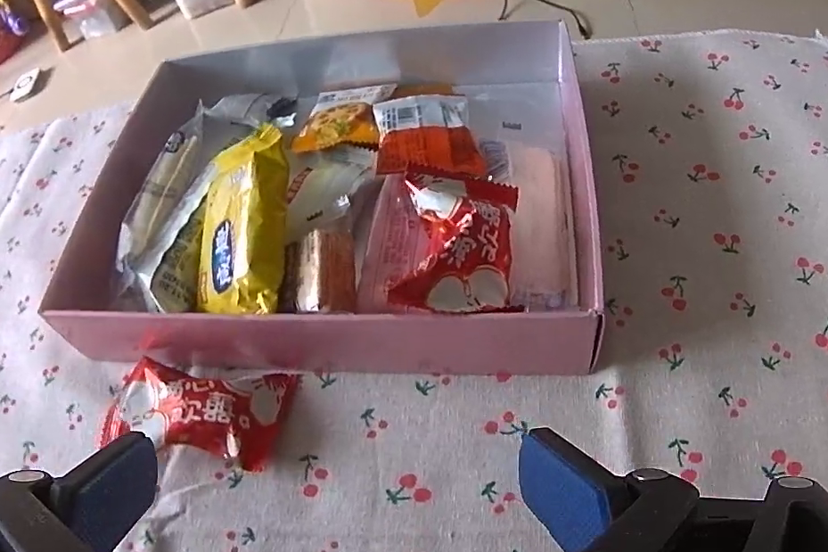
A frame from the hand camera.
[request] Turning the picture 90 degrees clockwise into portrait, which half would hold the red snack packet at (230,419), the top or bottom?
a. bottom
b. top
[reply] b
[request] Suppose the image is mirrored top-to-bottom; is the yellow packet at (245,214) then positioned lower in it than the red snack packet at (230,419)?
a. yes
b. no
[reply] a
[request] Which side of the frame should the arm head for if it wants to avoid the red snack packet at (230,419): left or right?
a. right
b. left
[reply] a
